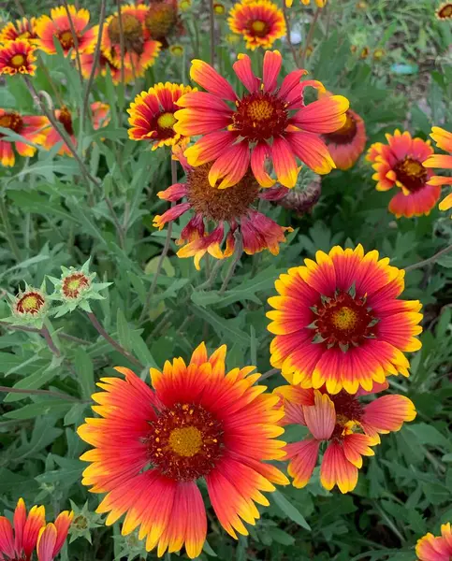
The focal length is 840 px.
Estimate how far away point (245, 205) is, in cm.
32.9
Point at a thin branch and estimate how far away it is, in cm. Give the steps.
Pixel: (163, 251)
Opposite edges: (140, 321), (174, 160)
Size in pixels = sqrt((174 - 140)^2 + (321 - 160)^2) = 165 px
Real size: about 7.5 cm
Depth = focal length * real size / size in pixels = 840 * 7.5 / 165 = 38.2 cm
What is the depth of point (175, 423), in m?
0.32
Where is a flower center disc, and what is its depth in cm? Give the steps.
Pixel: (184, 442)
Opposite edges: (162, 474), (208, 411)
Size in pixels = sqrt((208 - 162)^2 + (474 - 411)^2) = 78 px
Real size: about 2.9 cm
Depth = focal length * real size / size in pixels = 840 * 2.9 / 78 = 31.2 cm
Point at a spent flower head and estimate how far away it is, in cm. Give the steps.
Pixel: (76, 289)
Opposite edges: (53, 310), (95, 274)
Size in pixels = sqrt((95 - 53)^2 + (310 - 274)^2) = 55 px
Real size: about 2.1 cm
Depth = focal length * real size / size in pixels = 840 * 2.1 / 55 = 32.1 cm
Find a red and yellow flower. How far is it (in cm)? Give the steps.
Pixel: (182, 450)
Opposite edges: (93, 491), (278, 399)
Size in pixels = sqrt((278 - 93)^2 + (491 - 399)^2) = 207 px
Real size: about 7.6 cm
Depth = focal length * real size / size in pixels = 840 * 7.6 / 207 = 30.8 cm
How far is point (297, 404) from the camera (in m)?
0.33
